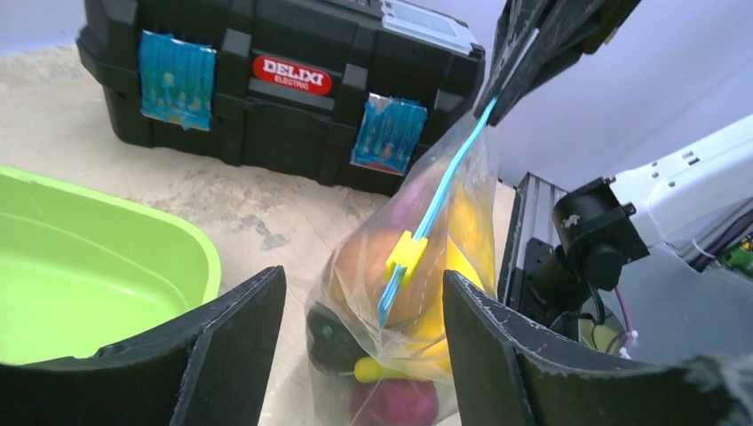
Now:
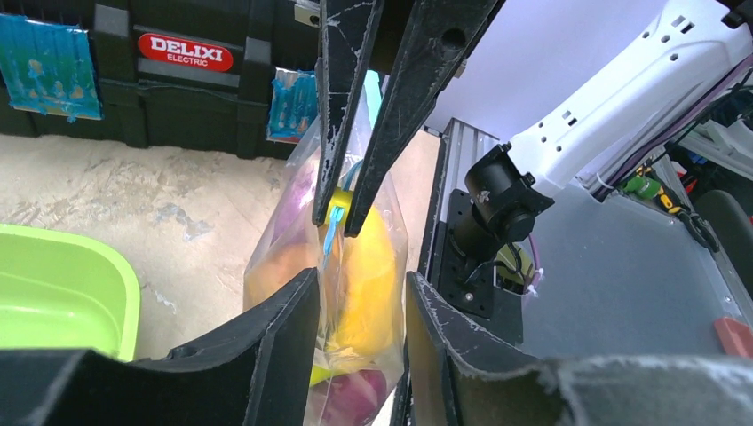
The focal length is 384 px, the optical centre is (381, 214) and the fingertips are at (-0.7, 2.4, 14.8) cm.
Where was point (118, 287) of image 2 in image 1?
[201, 279]
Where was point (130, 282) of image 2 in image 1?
[214, 273]
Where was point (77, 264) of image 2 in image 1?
[168, 245]
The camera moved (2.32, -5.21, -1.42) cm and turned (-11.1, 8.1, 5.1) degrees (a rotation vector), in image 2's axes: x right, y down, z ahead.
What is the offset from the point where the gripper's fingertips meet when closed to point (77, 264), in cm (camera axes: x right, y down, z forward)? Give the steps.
Same point in image 1: (168, 245)
Lens distortion: small
Without the rotation = (168, 245) rotated by (11.1, -8.1, -5.1) degrees = (92, 193)
Shift in y = 193 - 264 = -71 px
Pixels from centre = 193 - 214 = -21 px
Depth = (focal length * move down - pixels from centre * move ahead) / shift = (384 * (-5.21) - (-21) * (-1.42)) / (-71) = (-2000.64 - 29.82) / (-71) = -2030.46 / (-71) = 28.6 cm
Right of the camera ≈ -22.9 cm
Down from the camera ≈ 3.7 cm
From the fingertips = (right, down, depth) - fingertips = (-22.9, 3.7, 28.6) - (-0.7, 2.4, 14.8) = (-22.2, 1.3, 13.8) cm
Between the fingers? no
